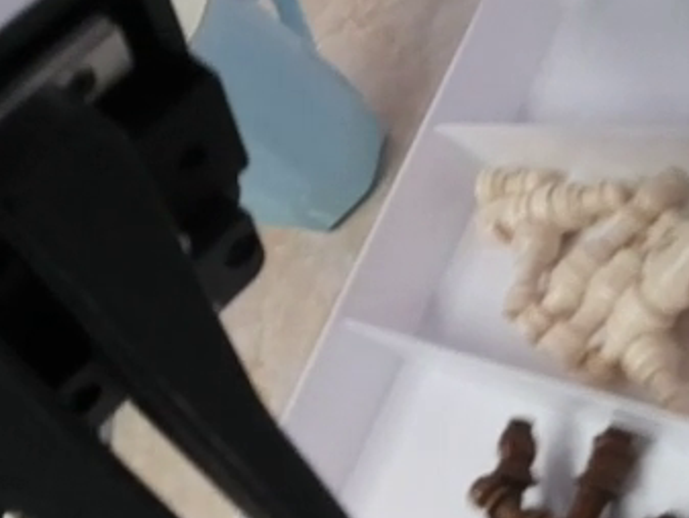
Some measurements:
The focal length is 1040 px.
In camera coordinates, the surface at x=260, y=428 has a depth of 0.13 meters.
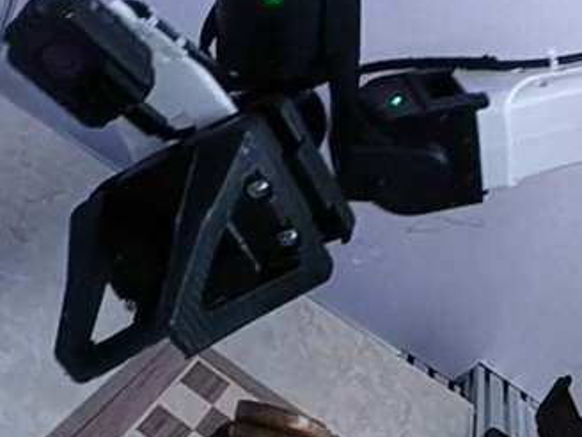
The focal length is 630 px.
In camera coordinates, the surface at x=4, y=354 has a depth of 0.40 meters.
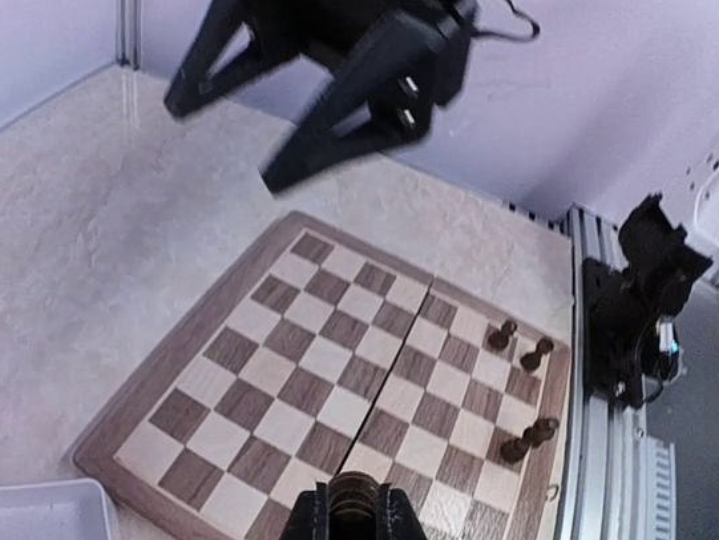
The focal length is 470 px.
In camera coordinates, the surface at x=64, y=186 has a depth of 0.42 meters.
